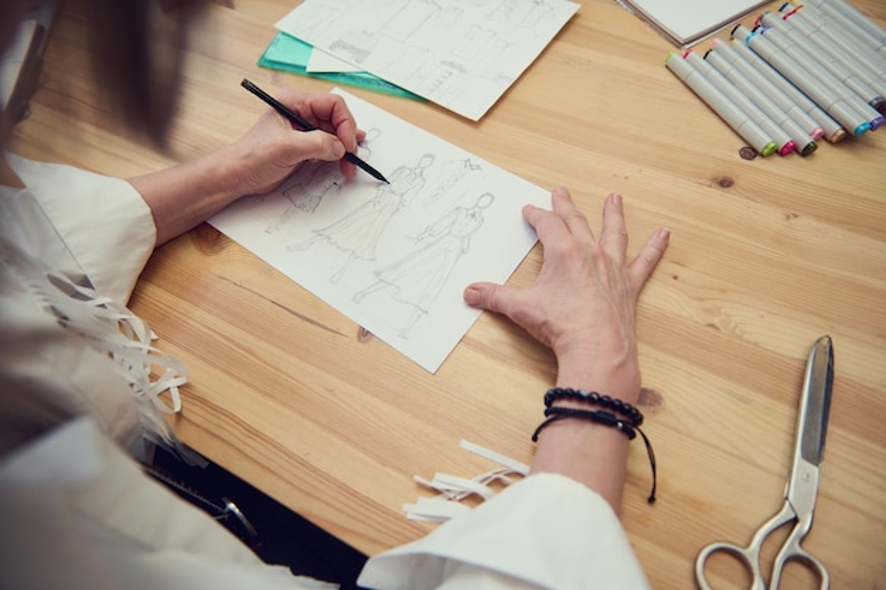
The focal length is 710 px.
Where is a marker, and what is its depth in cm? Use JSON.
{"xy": [307, 126], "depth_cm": 60.3}
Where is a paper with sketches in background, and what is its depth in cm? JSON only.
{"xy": [394, 234], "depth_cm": 57.5}
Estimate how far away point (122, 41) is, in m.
0.36
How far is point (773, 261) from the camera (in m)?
0.55
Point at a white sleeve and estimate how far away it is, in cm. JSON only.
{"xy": [94, 221], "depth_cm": 53.2}
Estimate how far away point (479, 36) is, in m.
0.68
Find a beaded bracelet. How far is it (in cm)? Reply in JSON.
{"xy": [599, 419], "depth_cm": 46.8}
